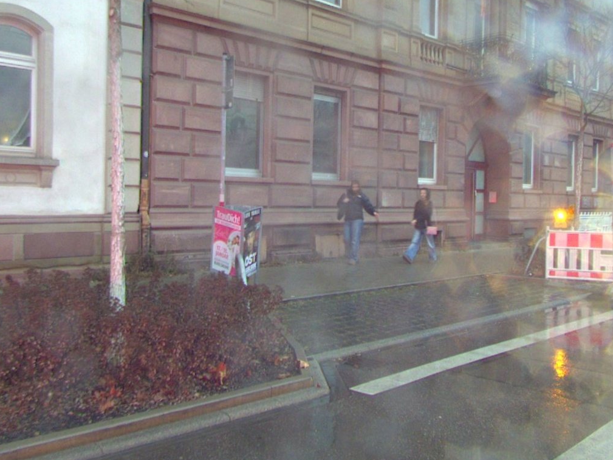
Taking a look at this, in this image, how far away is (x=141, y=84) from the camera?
966 cm

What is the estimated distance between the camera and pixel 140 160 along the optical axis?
9747 millimetres

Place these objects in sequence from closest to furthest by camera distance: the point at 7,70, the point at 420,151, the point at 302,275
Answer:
1. the point at 7,70
2. the point at 302,275
3. the point at 420,151

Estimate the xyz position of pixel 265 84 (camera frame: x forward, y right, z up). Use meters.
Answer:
(11.78, -0.81, 2.76)

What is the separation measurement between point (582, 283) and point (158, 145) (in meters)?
8.14

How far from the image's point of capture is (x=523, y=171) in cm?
1866

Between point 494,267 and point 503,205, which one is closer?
point 494,267

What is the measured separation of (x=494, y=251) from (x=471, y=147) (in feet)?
12.0

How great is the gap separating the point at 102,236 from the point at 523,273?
26.1 ft

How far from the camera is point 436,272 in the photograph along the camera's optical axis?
1148 centimetres

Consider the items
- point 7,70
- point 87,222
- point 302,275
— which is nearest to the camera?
point 7,70

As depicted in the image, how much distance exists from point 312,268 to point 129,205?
3.58m

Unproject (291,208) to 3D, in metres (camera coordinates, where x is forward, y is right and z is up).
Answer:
(12.19, -0.31, 0.42)

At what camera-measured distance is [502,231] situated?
18493 mm

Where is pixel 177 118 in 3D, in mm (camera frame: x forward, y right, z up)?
(10124, -2224, 1835)

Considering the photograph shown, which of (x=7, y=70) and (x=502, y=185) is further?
(x=502, y=185)

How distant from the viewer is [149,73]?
970 cm

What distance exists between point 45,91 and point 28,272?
8.53ft

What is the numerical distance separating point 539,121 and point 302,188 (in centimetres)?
1037

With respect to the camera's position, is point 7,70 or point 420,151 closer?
point 7,70

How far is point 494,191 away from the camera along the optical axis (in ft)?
61.4

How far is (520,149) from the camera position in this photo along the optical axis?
18488 millimetres

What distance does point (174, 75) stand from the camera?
397 inches
